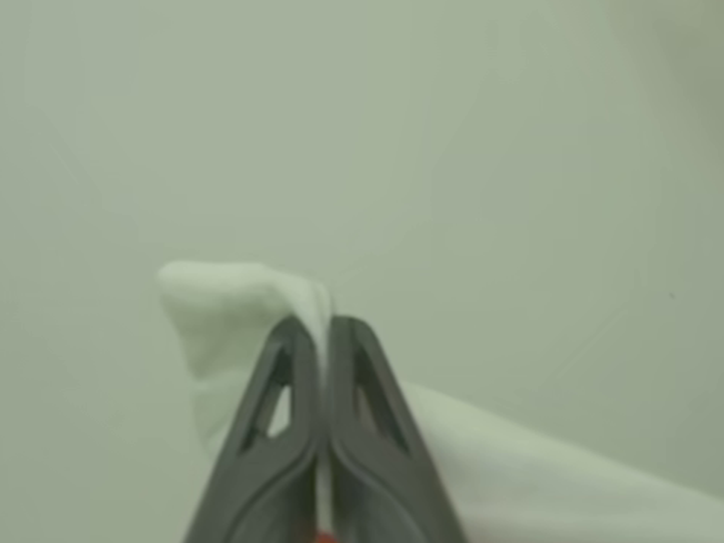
[request] Q: distance between pixel [118, 16] and pixel [104, 147] (millimetres)? Leave out the unit.
[reply] 123
[request] What's the distance to pixel [253, 12] from the camera position (millimetres)? Leave out the unit.
[reply] 736
[request] Let me know whether pixel [35, 192] is farther from the camera than 500 mm. Reply YES or NO.
[reply] YES
